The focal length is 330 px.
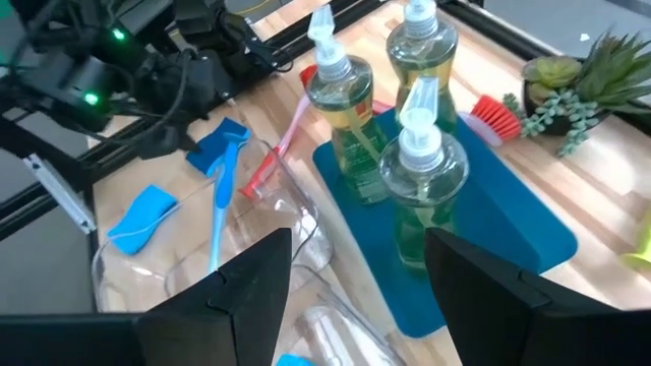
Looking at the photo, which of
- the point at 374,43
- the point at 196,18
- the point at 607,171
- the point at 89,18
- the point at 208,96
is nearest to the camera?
the point at 89,18

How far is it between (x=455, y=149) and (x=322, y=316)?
0.264 metres

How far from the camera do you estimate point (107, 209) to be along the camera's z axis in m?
0.576

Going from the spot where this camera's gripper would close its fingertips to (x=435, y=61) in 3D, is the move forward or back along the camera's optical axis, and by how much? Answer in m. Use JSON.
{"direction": "forward", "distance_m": 0.175}

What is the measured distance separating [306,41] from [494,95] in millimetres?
367

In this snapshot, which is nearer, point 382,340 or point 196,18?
point 382,340

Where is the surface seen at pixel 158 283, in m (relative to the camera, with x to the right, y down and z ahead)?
(-0.253, 0.146, 0.474)

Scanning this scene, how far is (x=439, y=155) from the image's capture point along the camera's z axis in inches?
8.42

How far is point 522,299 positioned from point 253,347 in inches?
2.13

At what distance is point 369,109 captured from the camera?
0.315 m

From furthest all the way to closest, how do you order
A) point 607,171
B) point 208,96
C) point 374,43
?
point 374,43, point 208,96, point 607,171

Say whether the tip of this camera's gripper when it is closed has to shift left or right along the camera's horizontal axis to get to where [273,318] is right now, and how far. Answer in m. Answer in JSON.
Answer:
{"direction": "left", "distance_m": 0.025}

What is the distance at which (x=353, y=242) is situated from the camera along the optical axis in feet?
1.405

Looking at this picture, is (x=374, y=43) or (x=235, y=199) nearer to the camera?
(x=235, y=199)

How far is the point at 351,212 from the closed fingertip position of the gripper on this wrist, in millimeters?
341

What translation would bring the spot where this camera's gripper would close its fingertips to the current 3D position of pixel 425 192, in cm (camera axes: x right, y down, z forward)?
(5.3, -1.2, 11.3)

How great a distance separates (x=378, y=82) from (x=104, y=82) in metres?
0.391

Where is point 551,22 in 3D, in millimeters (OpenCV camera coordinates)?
(1093, -794, 1613)

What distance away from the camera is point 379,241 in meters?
0.420

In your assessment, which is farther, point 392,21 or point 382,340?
point 392,21

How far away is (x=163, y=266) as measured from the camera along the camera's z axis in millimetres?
486

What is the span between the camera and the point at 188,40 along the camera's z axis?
1.775 ft

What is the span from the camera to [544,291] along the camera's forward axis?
6.3 centimetres

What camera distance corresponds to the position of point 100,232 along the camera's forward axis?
55.3 cm

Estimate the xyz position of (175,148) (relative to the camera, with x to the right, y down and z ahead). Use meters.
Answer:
(-0.211, -0.045, 0.442)

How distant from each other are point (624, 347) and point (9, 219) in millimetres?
844

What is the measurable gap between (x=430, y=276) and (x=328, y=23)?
22.4 cm
